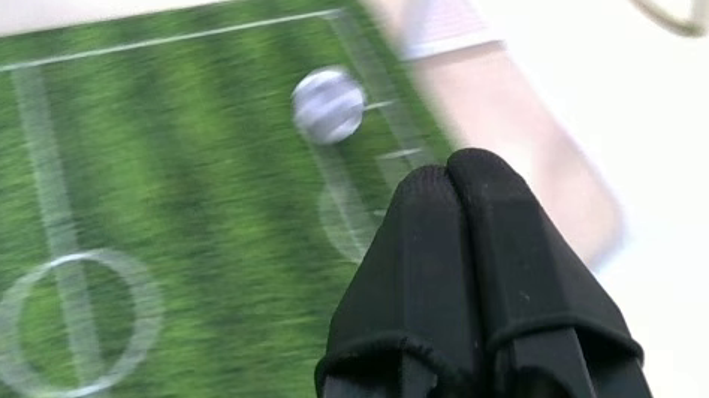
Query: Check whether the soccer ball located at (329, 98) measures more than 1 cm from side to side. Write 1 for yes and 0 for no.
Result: 1
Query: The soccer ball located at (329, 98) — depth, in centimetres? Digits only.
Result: 19.3
